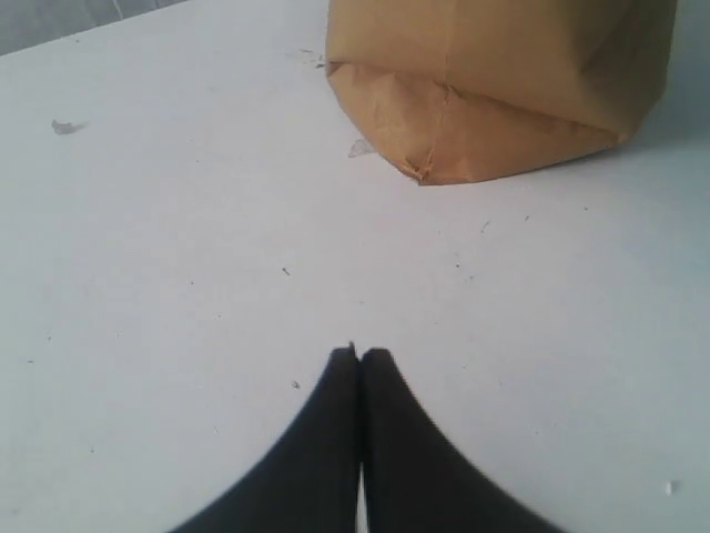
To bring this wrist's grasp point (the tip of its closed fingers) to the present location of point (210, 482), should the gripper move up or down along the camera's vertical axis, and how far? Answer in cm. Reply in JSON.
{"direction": "down", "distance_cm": 6.9}

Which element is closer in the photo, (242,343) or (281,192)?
(242,343)

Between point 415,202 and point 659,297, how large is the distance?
145 millimetres

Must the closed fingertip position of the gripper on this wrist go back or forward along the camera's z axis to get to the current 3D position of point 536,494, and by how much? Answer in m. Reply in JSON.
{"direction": "forward", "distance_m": 0.095}

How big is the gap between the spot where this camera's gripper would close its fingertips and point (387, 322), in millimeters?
163

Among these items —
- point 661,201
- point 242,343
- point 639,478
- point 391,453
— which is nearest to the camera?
point 391,453

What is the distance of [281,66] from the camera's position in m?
0.50

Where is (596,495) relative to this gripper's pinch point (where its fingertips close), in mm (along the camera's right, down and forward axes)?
(91, 65, 92)

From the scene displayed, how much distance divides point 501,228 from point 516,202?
0.03 meters

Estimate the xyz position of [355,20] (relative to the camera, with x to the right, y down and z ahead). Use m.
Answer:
(0.001, -0.125, 0.311)

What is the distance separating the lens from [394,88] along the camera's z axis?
0.35 m

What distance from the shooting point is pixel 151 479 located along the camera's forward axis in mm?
236

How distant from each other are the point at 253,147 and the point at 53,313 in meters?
0.18

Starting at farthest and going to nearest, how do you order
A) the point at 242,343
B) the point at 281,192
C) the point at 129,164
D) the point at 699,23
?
1. the point at 699,23
2. the point at 129,164
3. the point at 281,192
4. the point at 242,343

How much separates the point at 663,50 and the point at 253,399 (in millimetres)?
282

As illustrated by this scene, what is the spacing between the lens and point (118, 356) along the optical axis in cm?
28.5

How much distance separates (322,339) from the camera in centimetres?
27.9

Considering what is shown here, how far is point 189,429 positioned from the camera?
251 mm

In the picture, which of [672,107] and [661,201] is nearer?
[661,201]

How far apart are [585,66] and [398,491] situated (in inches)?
8.92

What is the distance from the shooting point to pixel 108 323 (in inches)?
11.90

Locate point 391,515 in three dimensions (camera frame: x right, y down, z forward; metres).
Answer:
(0.004, 0.031, 0.062)

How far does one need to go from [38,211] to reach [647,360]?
1.261 ft

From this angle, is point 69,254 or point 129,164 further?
point 129,164

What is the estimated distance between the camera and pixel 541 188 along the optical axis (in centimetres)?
34.5

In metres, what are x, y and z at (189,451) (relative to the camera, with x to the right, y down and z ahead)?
(-0.073, 0.093, 0.243)

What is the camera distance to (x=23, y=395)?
0.28m
